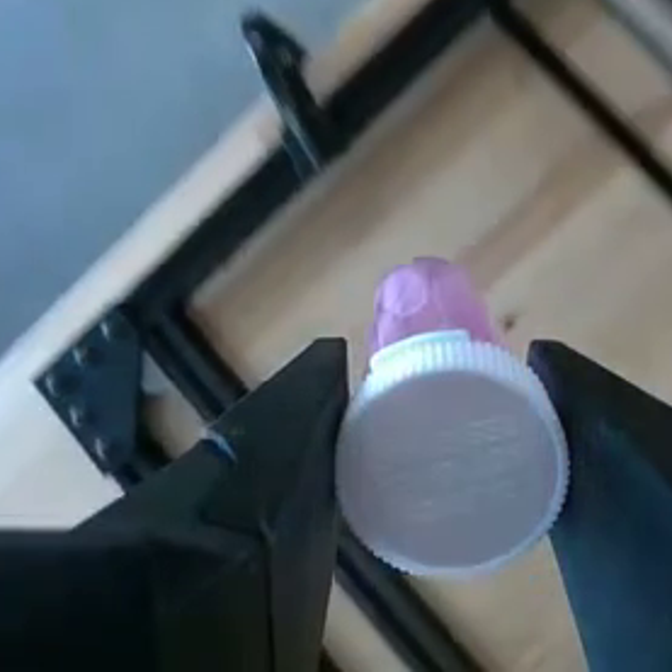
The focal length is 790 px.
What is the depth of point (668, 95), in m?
0.34
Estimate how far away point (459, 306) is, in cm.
12.1
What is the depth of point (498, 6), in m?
0.36
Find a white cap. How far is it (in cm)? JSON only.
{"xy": [500, 435], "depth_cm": 8.9}
